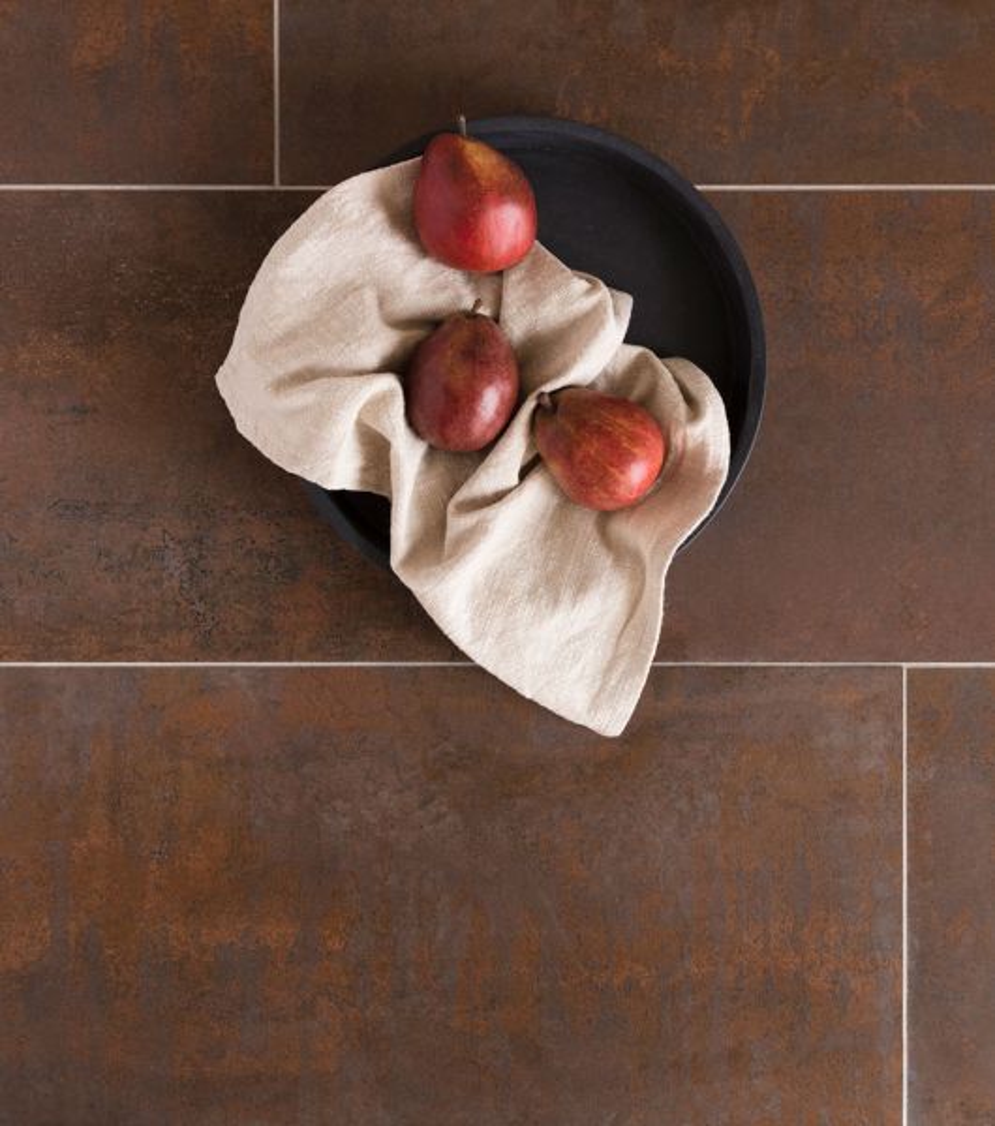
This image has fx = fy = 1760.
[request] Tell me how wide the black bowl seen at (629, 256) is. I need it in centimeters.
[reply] Approx. 28.8 cm.
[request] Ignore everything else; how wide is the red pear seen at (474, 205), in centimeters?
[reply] Approx. 6.5 cm.
